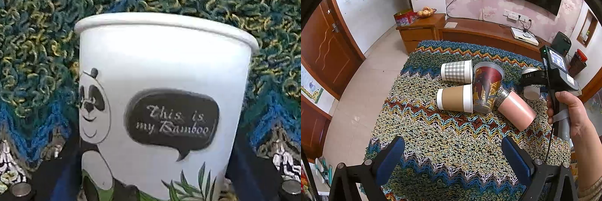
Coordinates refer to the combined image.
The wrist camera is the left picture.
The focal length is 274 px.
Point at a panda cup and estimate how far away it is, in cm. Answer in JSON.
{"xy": [158, 136], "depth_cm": 7.7}
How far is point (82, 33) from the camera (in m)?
0.089
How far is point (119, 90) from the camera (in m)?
0.079
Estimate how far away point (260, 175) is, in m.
0.080
